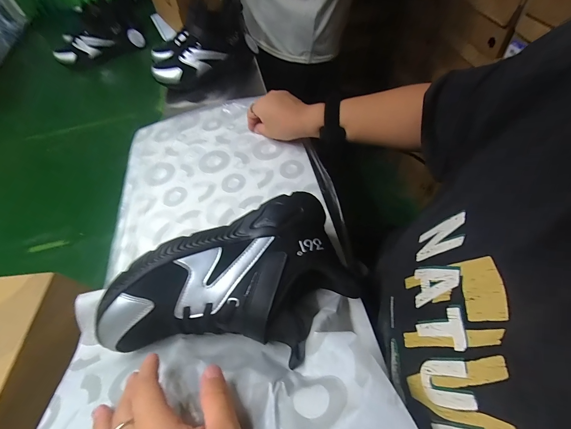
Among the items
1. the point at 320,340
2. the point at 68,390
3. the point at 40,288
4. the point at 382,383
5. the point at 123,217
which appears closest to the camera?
the point at 382,383

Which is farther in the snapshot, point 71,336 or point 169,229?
point 169,229

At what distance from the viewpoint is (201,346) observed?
24.8 centimetres

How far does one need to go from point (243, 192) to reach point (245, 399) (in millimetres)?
257

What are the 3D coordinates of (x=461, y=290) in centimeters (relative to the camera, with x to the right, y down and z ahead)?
(11.2, 4.8, 17.5)

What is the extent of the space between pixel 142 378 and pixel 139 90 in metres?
0.918

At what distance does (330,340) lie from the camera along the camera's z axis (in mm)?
211

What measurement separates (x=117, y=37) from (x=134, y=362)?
855 millimetres

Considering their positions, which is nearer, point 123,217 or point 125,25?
point 123,217

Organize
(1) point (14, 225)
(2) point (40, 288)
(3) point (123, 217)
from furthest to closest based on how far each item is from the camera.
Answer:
(1) point (14, 225)
(3) point (123, 217)
(2) point (40, 288)

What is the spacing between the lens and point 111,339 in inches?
9.43

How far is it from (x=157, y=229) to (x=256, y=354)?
0.217 meters

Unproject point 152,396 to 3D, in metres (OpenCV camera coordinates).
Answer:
(-0.084, 0.115, 0.174)

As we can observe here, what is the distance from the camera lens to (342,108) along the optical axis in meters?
0.367

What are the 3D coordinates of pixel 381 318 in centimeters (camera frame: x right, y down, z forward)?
(9.0, 9.7, 25.9)

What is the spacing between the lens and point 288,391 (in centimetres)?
19.4

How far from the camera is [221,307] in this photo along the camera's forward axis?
0.240 meters

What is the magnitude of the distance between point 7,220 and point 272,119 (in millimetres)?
510

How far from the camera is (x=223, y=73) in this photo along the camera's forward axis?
25.00 inches

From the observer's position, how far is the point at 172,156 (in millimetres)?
446

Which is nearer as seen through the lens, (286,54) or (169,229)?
(169,229)

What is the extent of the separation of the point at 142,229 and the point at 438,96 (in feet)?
1.304

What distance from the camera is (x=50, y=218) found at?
487mm
